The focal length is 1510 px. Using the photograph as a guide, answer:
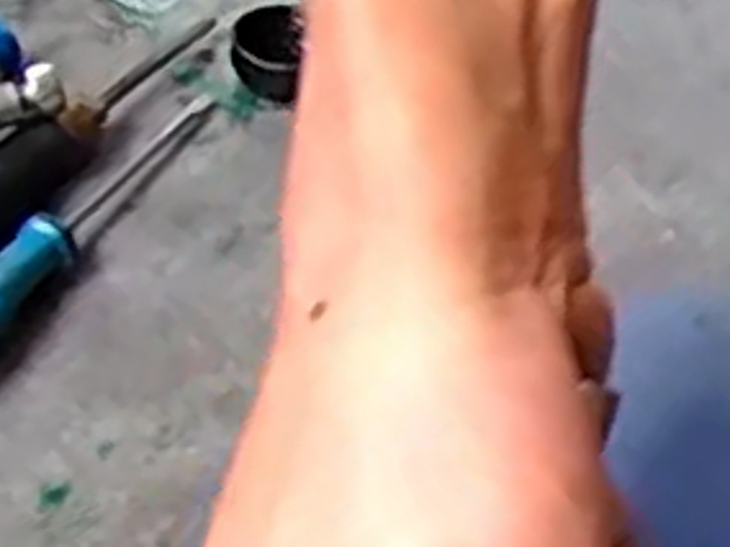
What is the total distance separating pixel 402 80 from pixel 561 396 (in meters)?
0.054

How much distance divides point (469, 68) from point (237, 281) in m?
0.287

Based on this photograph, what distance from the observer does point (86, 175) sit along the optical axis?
53.4 centimetres

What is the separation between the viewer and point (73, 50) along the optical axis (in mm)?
593

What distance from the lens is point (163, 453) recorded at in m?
0.458

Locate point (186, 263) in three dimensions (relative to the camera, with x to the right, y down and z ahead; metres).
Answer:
(-0.062, -0.004, 0.520)

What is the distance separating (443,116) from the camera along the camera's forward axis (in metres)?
0.234

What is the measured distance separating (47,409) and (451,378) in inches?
10.76

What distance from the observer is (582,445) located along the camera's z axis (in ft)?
0.727

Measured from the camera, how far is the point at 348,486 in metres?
0.217

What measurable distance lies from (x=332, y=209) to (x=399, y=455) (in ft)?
0.140

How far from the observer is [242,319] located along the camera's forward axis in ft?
1.675

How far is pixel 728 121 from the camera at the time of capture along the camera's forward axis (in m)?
0.615

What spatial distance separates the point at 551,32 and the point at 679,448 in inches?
5.66

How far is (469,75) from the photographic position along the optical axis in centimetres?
24.1

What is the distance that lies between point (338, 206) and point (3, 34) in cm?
36.9

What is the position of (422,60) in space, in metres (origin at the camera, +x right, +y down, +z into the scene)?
(0.009, -0.033, 0.238)

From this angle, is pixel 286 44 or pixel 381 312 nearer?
pixel 381 312

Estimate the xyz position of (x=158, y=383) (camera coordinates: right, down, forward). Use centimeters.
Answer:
(-6.7, 3.6, 48.4)
